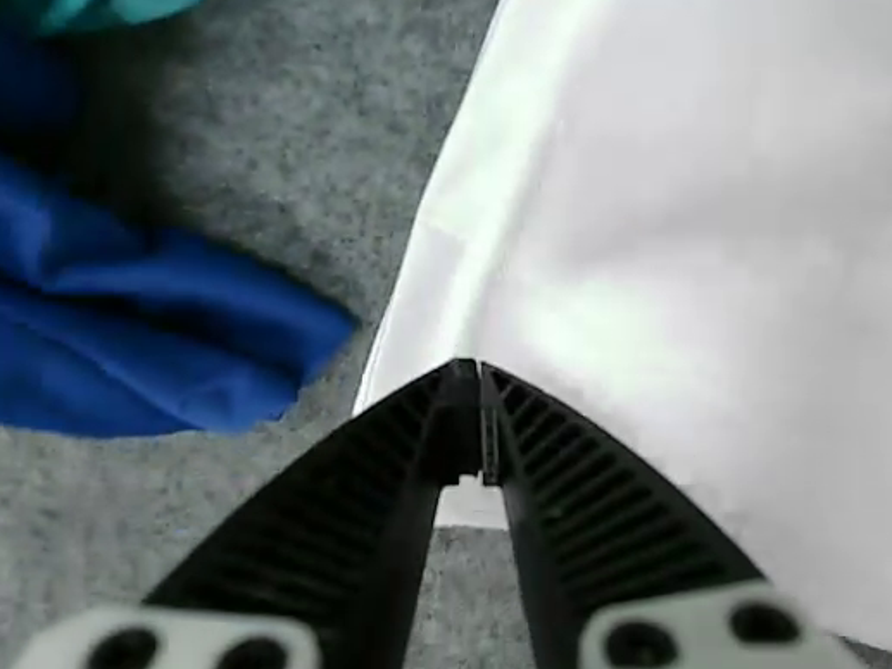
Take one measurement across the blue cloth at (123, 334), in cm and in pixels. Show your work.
True size ~ 4.0 cm
Edge pixels: (81, 434), (168, 229)
Size in the image = sqrt((168 - 81)**2 + (434 - 229)**2) = 223 px
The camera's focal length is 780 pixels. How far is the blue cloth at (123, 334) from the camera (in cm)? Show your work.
Depth = focal length * true size / size in the image = 780 * 4.0 / 223 = 14.0 cm
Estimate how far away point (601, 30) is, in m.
0.146
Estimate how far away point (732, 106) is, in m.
0.151
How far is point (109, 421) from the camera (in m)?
0.144
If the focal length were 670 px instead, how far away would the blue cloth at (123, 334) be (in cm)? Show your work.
Depth = focal length * true size / size in the image = 670 * 4.0 / 223 = 12.0 cm
